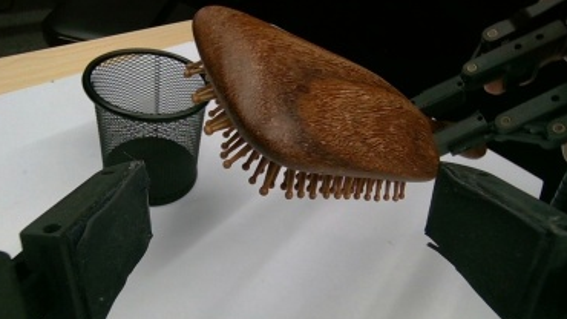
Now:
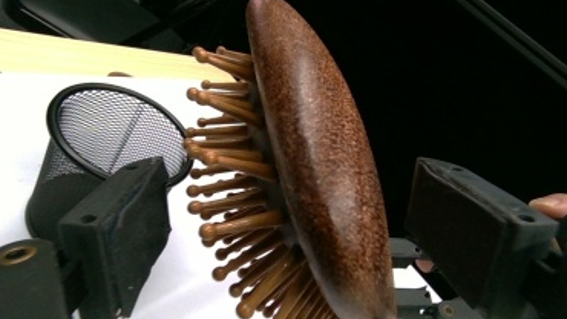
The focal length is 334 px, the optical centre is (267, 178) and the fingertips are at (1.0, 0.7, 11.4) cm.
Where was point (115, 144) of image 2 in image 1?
[151, 93]
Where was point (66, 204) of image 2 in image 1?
[127, 148]
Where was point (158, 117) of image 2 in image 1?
[176, 64]
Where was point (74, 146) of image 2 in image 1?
[115, 103]
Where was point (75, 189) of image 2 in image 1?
[131, 133]
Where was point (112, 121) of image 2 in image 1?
[140, 76]
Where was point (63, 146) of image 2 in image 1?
[105, 105]
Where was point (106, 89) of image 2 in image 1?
[124, 54]
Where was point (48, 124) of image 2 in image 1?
[87, 93]
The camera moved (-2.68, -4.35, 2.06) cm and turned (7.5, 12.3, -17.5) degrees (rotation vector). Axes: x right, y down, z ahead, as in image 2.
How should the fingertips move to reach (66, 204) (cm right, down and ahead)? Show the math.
Match in image 1: (127, 148)
Lens distortion: small
With the camera's turn undone = (127, 148) rotated by (-7.5, -12.3, 17.5) degrees = (48, 134)
Shift in y = 134 - 204 = -70 px
Pixels from centre = 134 - 178 = -44 px
Depth = (focal length * move down - pixels from centre * move ahead) / shift = (334 * (-4.35) - (-44) * 2.06) / (-70) = (-1452.9 - (-90.64)) / (-70) = -1362.26 / (-70) = 19.5 cm
Right of the camera ≈ -11.9 cm
Down from the camera ≈ 1.6 cm
From the fingertips = (right, down, depth) - fingertips = (-11.9, 1.6, 19.5) - (1.0, 0.7, 11.4) = (-12.9, 0.9, 8.1) cm
Between the fingers? no
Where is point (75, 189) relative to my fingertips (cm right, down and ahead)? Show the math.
Match in image 1: (131, 133)
Lens distortion: small
With the camera's turn undone = (131, 133) rotated by (-7.5, -12.3, 17.5) degrees = (59, 120)
Shift in y = 120 - 189 = -69 px
Pixels from centre = 120 - 178 = -58 px
Depth = (focal length * move down - pixels from centre * move ahead) / shift = (334 * (-4.35) - (-58) * 2.06) / (-69) = (-1452.9 - (-119.48)) / (-69) = -1333.42 / (-69) = 19.3 cm
Right of the camera = (x - centre x) * depth / focal length = (75 - 267) * 19.3 / 334 = -11.1 cm
Down from the camera = (y - centre y) * depth / focal length = (189 - 178) * 19.3 / 334 = 0.6 cm
From the fingertips = (right, down, depth) - fingertips = (-11.1, 0.6, 19.3) - (1.0, 0.7, 11.4) = (-12.1, -0.1, 7.9) cm
Between the fingers? no
